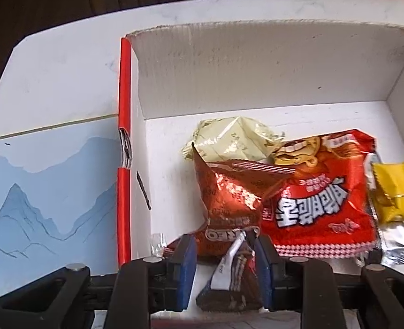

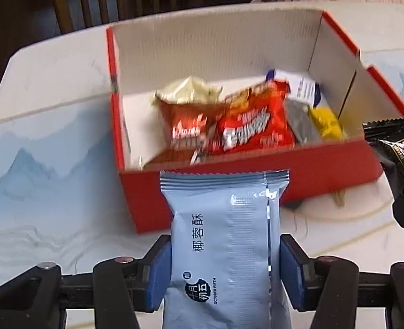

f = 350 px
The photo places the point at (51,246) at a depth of 32.5cm.
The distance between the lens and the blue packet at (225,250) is 14.4cm.
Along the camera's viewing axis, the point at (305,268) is 10.7cm out.
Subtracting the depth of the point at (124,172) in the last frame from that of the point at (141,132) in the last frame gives 16.5cm.
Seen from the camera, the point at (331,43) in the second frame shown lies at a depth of 40.9cm.
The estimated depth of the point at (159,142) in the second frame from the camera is 40.7cm.
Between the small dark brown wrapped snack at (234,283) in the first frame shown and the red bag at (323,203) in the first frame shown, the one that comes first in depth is the small dark brown wrapped snack.
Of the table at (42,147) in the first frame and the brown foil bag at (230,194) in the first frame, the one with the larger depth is the table.
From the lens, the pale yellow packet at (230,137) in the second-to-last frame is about 28.0cm away.
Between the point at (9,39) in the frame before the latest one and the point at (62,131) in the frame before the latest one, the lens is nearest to the point at (62,131) in the frame before the latest one.
